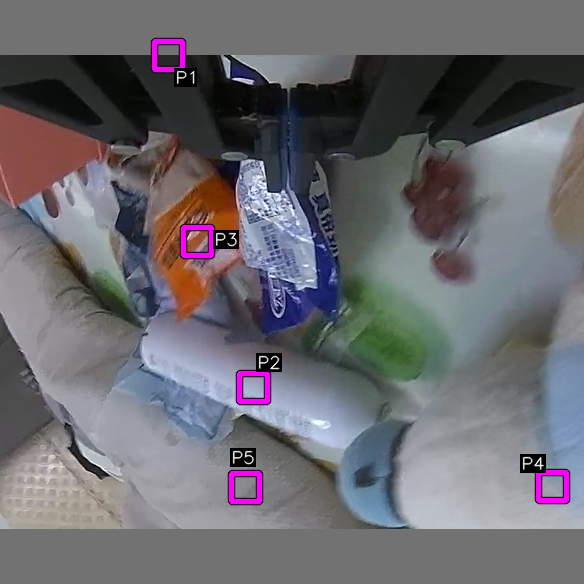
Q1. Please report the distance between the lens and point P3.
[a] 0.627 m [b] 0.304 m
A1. [b]

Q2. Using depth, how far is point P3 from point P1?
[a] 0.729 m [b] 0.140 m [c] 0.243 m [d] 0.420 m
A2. [c]

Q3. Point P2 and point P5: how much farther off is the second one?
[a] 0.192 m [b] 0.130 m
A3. [b]

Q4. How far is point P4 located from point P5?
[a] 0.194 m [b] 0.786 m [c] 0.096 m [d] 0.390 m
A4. [d]

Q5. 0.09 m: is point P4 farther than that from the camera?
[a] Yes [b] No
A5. [a]

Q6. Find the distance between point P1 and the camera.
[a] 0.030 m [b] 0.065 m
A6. [b]

